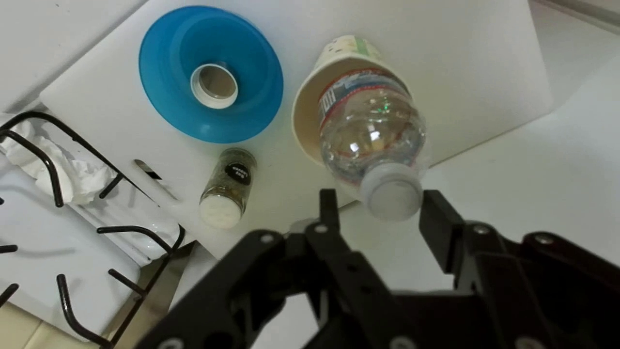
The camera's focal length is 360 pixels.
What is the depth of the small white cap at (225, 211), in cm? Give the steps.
True size ≈ 3.8 cm
Edge pixels: (200, 211), (241, 211)
Size in pixels = 241 - 200 = 41 px
Distance from the camera = focal length * true size / size in pixels = 360 * 3.8 / 41 = 33.4 cm
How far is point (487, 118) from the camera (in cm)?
36.3
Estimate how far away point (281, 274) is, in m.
0.116
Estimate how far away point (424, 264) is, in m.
0.328
